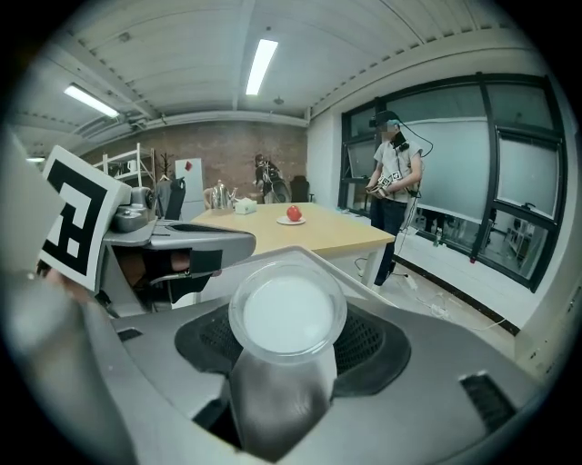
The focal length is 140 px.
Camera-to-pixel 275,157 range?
3.19 m

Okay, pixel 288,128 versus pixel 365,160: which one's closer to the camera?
pixel 365,160

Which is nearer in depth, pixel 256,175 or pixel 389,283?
pixel 389,283

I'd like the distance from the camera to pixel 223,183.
2.95 m

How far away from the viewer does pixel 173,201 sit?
1.35 m

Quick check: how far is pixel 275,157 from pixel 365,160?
2.08 m

